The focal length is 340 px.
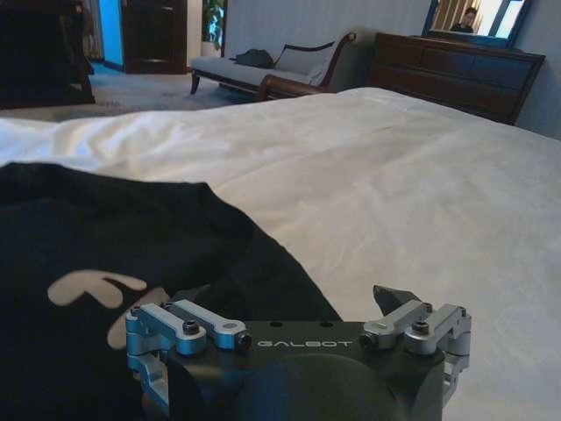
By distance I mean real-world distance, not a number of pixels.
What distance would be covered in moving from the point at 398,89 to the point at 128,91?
2.567 meters

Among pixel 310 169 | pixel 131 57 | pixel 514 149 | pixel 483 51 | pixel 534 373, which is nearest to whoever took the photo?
pixel 534 373

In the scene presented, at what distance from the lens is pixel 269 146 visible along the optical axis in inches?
24.00

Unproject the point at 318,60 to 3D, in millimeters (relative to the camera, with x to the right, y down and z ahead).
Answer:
(415, -1504, 3397)

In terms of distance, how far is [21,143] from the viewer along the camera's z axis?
48.6 cm

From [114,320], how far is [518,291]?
35.9cm

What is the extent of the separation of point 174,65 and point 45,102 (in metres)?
2.213

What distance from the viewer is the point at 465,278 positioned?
34.5 cm

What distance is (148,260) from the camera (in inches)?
10.91

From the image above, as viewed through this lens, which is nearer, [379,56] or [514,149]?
[514,149]

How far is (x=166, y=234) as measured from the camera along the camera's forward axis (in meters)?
0.332

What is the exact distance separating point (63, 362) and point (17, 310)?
0.108 ft

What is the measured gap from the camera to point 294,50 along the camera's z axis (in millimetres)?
3540

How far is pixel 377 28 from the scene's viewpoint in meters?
3.078

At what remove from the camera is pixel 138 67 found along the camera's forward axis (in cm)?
425.5

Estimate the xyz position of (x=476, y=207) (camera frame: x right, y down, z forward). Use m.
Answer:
(0.285, -0.007, 0.488)

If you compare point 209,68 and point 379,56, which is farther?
point 209,68
